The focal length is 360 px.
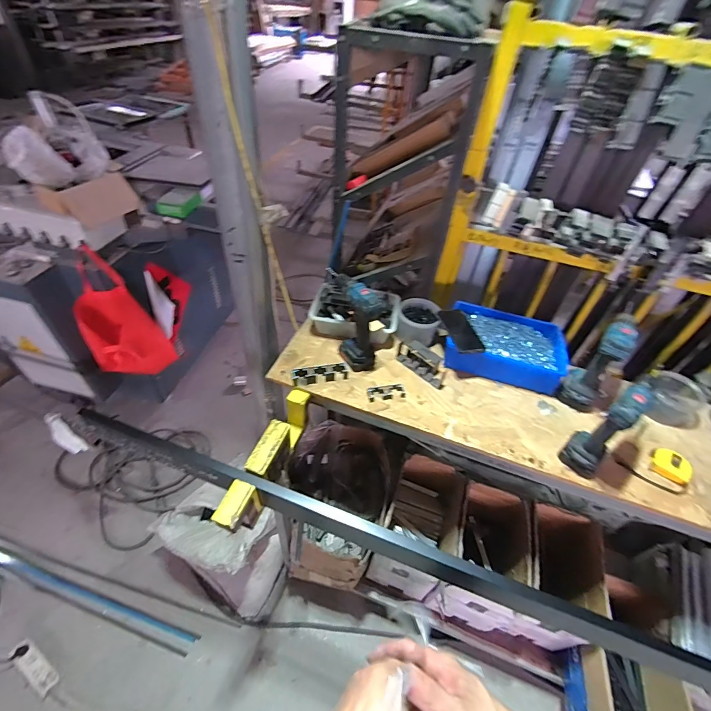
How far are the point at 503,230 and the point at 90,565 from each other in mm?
1845

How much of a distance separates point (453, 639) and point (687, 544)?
793mm

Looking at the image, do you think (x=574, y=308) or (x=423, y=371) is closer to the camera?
(x=423, y=371)

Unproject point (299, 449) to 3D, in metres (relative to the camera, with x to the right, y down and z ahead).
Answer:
(-0.198, 0.333, 1.295)

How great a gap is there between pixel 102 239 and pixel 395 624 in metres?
1.627

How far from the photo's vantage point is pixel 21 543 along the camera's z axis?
4.680 feet

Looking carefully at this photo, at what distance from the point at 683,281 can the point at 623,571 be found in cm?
123.4

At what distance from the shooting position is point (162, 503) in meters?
1.589

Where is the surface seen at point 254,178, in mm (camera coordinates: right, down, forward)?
(-209, -366, 752)

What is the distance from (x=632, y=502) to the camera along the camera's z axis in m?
0.744

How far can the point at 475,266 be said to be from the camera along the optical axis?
1.166 metres

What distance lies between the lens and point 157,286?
1.479m

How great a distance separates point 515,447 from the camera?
0.819 m

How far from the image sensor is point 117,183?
123.4 centimetres

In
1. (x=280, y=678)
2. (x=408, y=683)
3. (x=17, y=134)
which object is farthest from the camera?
(x=280, y=678)

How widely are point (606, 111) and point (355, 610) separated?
160.4cm

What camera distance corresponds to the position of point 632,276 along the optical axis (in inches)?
37.84

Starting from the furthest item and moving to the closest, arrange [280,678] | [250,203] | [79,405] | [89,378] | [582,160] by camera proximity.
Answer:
[79,405], [89,378], [280,678], [582,160], [250,203]

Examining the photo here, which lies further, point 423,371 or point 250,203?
point 423,371

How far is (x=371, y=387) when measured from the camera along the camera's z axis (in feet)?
2.888

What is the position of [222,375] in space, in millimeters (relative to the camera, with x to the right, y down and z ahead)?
(-785, 119, 2151)

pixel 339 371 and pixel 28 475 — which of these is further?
pixel 28 475

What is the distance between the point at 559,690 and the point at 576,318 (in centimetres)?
121.4
